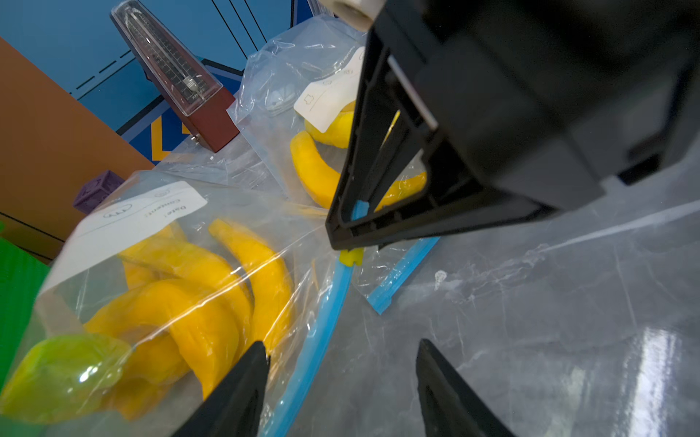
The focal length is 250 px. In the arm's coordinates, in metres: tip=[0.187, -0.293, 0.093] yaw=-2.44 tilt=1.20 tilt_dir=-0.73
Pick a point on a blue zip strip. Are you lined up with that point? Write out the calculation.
Blue zip strip: at (380, 296)
Spot straight below the gripper: (386, 384)
Offset right in the picture: about 0.004 m
Offset up in the picture: about 0.048 m
Picture right, in the arm's axes = (cos(yaw), sin(yaw)) = (cos(-2.44), sin(-2.44)) = (-0.764, -0.645)
Picture up, in the arm's axes = (-sin(yaw), cos(yaw)) = (0.645, -0.764)
Move = offset right * picture right + offset up * picture up = 0.004 * (-0.764, -0.645) + 0.048 * (0.645, -0.764) = (0.028, -0.039) m
Goal = tip + move = (0.187, -0.293) + (0.028, -0.039) = (0.215, -0.332) m
Length of the move = sqrt(0.028^2 + (-0.039)^2) = 0.048 m
Lined up (within 0.02 m)? 0.048 >= 0.02, so no
